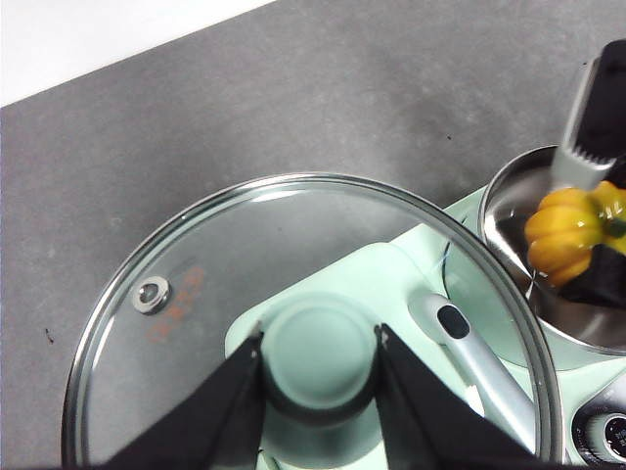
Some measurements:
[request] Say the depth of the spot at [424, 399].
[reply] The spot at [424, 399] sits about 8.3cm away.
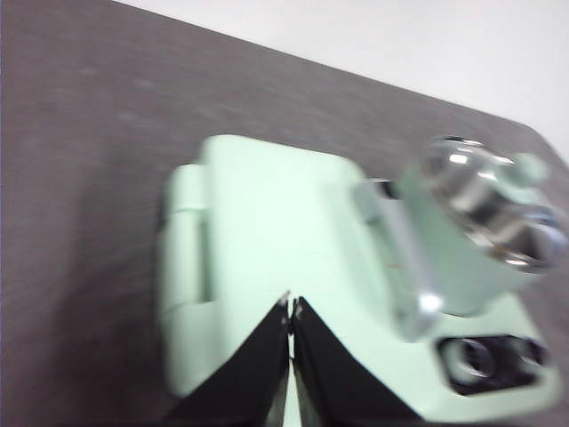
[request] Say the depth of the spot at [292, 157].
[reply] The spot at [292, 157] sits about 38.2cm away.
